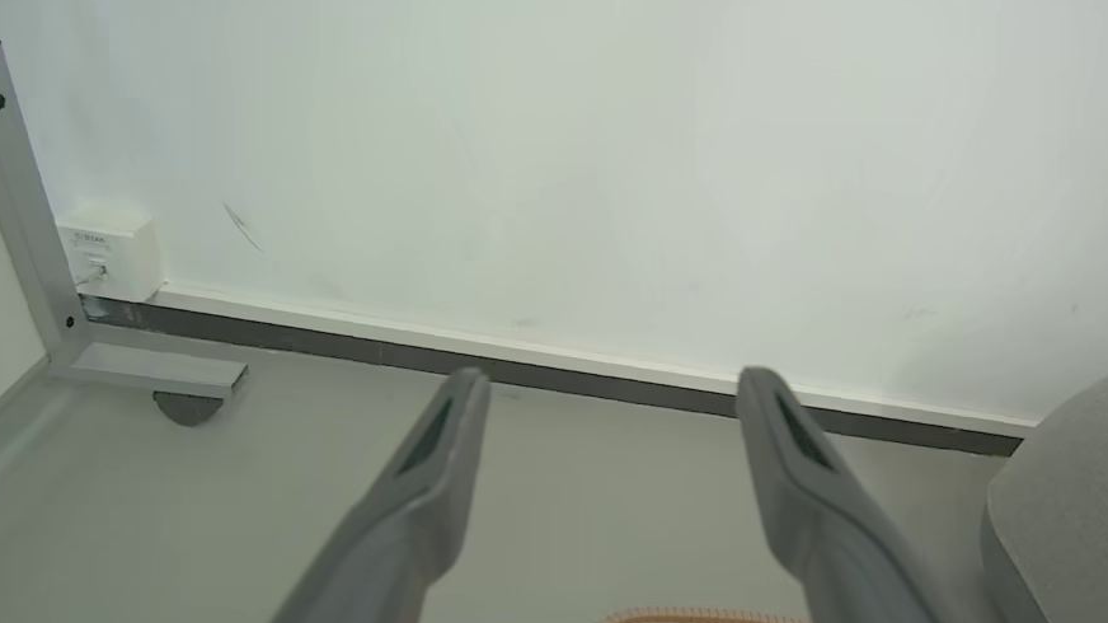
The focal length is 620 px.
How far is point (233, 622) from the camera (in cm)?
53.5
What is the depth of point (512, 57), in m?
0.62
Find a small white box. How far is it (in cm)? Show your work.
Position in the image: (108, 233)
Edge pixels: (99, 206), (126, 301)
Size in pixels = √((126 − 99)² + (301 − 206)²) = 99 px
Physical size ≈ 11.0 cm
Depth = focal length × physical size ÷ size in pixels = 620 × 11.0 ÷ 99 = 68.9 cm
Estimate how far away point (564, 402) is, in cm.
85.3
